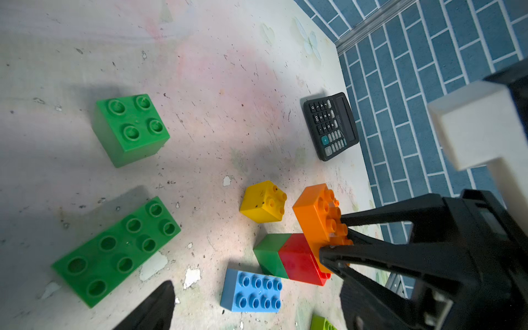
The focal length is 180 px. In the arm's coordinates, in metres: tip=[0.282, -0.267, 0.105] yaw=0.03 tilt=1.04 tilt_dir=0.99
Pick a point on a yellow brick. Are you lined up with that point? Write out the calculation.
Yellow brick: pixel (264, 198)
Where the gripper would land, going straight down: (182, 266)
Gap right in the image ~ 0.061 m
Gap up in the image ~ 0.057 m
Image right, in the arm's axes = (cos(yaw), sin(yaw)) = (cos(0.03), sin(0.03)) = (1.000, 0.030)
Image up, in the arm's axes = (-sin(yaw), cos(yaw)) = (-0.030, 1.000)
Move = gap right * image right + gap up * image up = 0.061 * (1.000, 0.030) + 0.057 * (-0.030, 1.000) = (0.059, 0.059) m
Goal = tip + move = (0.282, -0.267) + (0.059, 0.059) = (0.341, -0.208) m
Distance to move = sqrt(0.059**2 + 0.059**2) = 0.083 m
Lined up (within 0.02 m)? 0.083 >= 0.02, so no
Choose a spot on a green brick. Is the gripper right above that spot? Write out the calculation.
Green brick: pixel (101, 263)
Where the gripper would land, going straight down: (182, 266)
Gap right in the image ~ -0.058 m
Gap up in the image ~ 0.008 m
Image right, in the arm's axes = (cos(yaw), sin(yaw)) = (cos(0.03), sin(0.03)) = (1.000, 0.030)
Image up, in the arm's axes = (-sin(yaw), cos(yaw)) = (-0.030, 1.000)
Move = gap right * image right + gap up * image up = -0.058 * (1.000, 0.030) + 0.008 * (-0.030, 1.000) = (-0.058, 0.006) m
Goal = tip + move = (0.282, -0.267) + (-0.058, 0.006) = (0.224, -0.261) m
Distance to move = sqrt((-0.058)**2 + 0.006**2) = 0.058 m
Lined up (within 0.02 m)? 0.058 >= 0.02, so no
